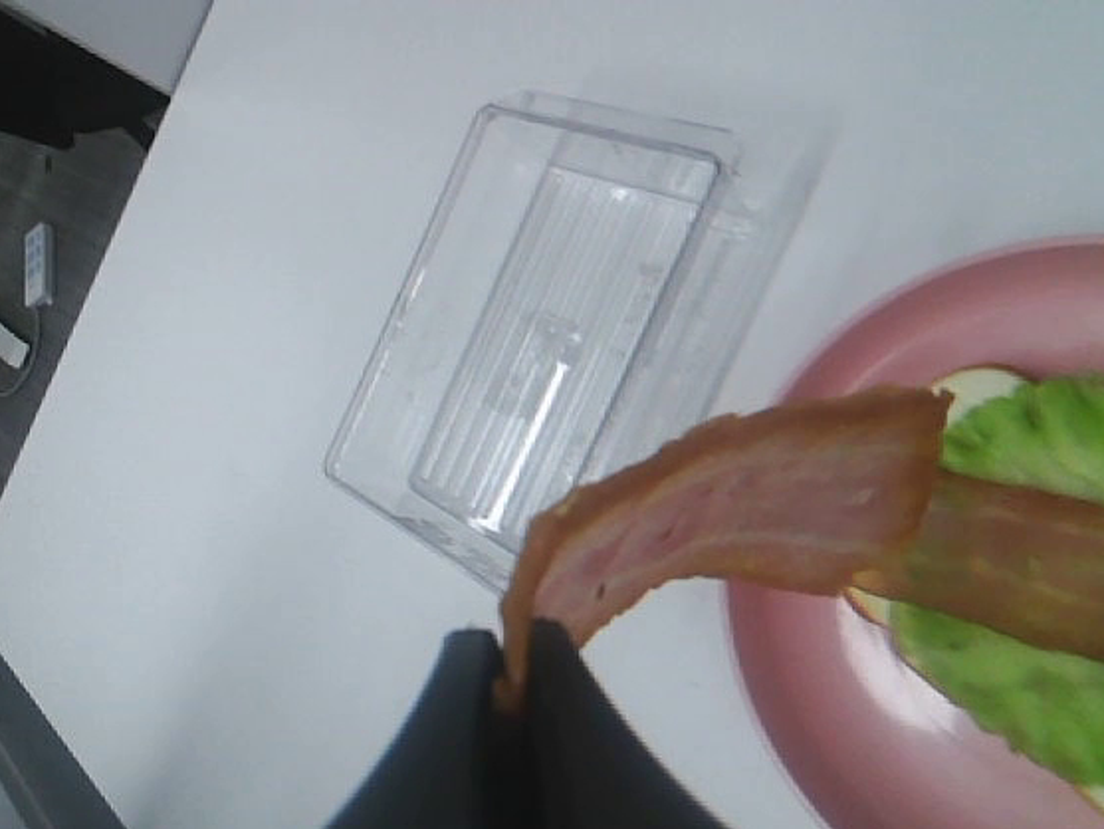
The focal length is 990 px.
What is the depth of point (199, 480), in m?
0.593
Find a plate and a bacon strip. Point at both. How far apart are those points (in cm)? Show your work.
Plate: pixel (970, 828), depth ~ 30.9 cm
Bacon strip: pixel (1013, 560), depth ~ 29.6 cm
Gap across the image ~ 8.5 cm
Depth gap = 30.9 - 29.6 = 1.3 cm
Distance = sqrt(gap across the image**2 + depth gap**2) = sqrt(8.5**2 + 1.3**2) = 8.6 cm
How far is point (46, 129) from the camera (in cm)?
142.0
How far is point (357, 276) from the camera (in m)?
0.549
